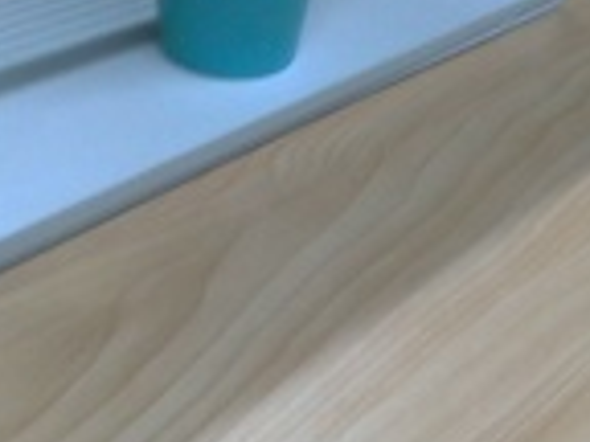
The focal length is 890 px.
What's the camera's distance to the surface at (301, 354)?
27.4 centimetres
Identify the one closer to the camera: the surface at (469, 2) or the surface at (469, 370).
The surface at (469, 370)
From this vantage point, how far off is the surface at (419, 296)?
30.3 centimetres
